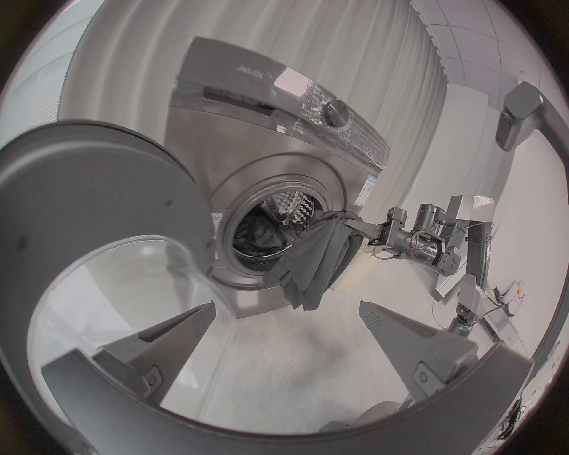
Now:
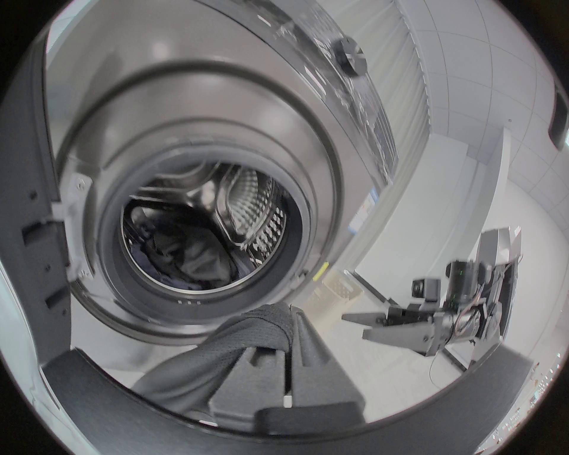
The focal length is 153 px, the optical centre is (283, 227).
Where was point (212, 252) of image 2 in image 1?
[270, 231]
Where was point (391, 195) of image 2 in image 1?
[416, 152]
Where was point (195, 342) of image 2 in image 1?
[267, 287]
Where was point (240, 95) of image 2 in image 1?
[282, 163]
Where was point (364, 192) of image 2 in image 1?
[361, 181]
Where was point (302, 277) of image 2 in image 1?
hidden
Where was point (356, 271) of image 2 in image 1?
hidden
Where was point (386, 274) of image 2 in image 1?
hidden
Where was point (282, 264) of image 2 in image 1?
hidden
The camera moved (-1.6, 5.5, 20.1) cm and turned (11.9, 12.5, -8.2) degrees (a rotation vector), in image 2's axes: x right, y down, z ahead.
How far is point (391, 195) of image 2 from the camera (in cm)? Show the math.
In image 1: (416, 152)
Lens distortion: too large to triangulate
Depth by eye ≈ 176.8 cm
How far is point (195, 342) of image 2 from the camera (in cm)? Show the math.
In image 1: (267, 287)
Lens distortion: too large to triangulate
Depth by eye ≈ 25.7 cm
